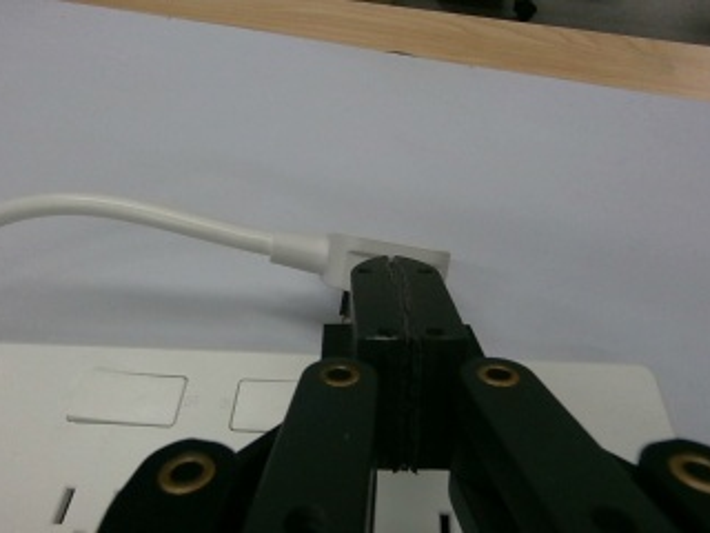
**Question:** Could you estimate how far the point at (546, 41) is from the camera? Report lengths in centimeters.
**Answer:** 30.5 cm

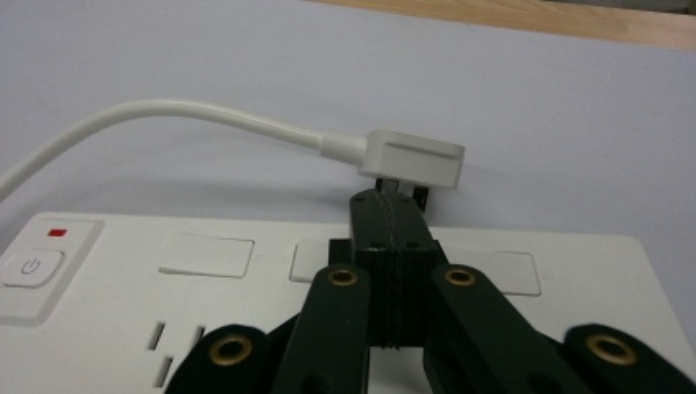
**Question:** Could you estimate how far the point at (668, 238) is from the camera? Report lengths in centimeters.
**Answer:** 13.5 cm

